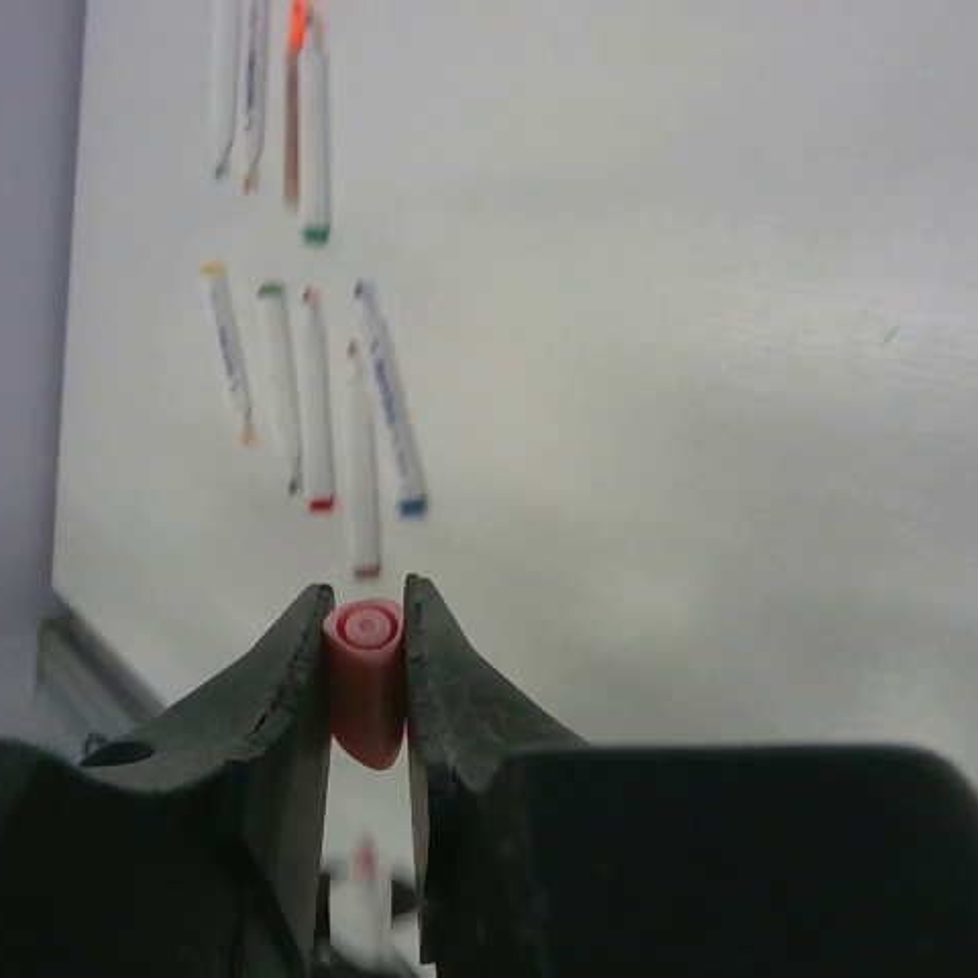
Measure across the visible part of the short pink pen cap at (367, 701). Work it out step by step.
Actual size ~ 2.6 cm
Edges: (362, 602), (371, 766)
Size in the image = sqrt((371 - 362)**2 + (766 - 602)**2) = 164 px
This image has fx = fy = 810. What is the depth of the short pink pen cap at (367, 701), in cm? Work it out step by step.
Distance = focal length * actual size / size in the image = 810 * 2.6 / 164 = 12.8 cm
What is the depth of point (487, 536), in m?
0.325
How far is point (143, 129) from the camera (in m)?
0.541
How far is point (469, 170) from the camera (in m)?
0.325
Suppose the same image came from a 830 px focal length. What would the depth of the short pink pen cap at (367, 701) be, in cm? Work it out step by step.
Distance = focal length * actual size / size in the image = 830 * 2.6 / 164 = 13.2 cm
